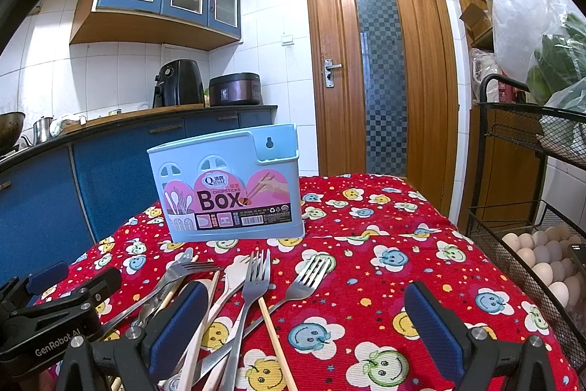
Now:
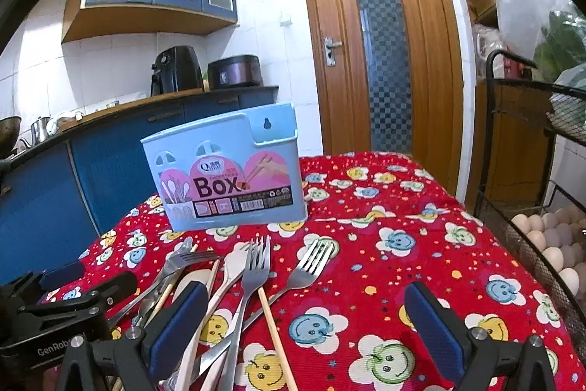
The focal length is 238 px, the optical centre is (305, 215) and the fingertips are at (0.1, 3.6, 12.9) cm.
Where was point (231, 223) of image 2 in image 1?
[231, 236]
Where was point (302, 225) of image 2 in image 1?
[300, 241]
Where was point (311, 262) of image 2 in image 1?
[309, 276]
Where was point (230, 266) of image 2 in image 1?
[230, 277]
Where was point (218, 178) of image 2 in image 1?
[221, 193]
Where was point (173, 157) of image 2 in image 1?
[178, 169]
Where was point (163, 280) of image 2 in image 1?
[164, 288]
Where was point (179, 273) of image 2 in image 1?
[180, 281]
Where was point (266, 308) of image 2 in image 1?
[266, 316]
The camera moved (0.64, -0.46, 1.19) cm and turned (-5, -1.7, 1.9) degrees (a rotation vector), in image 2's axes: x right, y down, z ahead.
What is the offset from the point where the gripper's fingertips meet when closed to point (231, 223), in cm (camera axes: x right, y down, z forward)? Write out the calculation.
In image 1: (231, 236)
Lens distortion: small
Corrected for the turn = (231, 236) rotated by (5, 1.7, -1.9) degrees = (239, 217)
Disparity in x = 239 - 231 = 8 px, too small to triangulate
Estimated depth: about 28.0 cm
Right of the camera: about -9.0 cm
Down from the camera: about 1.0 cm
Offset = (right, down, depth) - fingertips = (-9.0, 1.0, 28.0) - (0.1, 3.6, 12.9) = (-9.1, -2.6, 15.1) cm
Between the fingers? no
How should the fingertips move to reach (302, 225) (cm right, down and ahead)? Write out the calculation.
In image 1: (300, 241)
Lens distortion: small
Corrected for the turn = (300, 241) rotated by (5, 1.7, -1.9) degrees = (308, 220)
Disparity in x = 308 - 302 = 6 px, too small to triangulate
Estimated depth: about 24.7 cm
Right of the camera = (x - centre x) * depth / focal length = (302 - 305) * 24.7 / 238 = -0.3 cm
Down from the camera = (y - centre y) * depth / focal length = (225 - 215) * 24.7 / 238 = 1.0 cm
Offset = (right, down, depth) - fingertips = (-0.3, 1.0, 24.7) - (0.1, 3.6, 12.9) = (-0.4, -2.6, 11.8) cm
Between the fingers? no
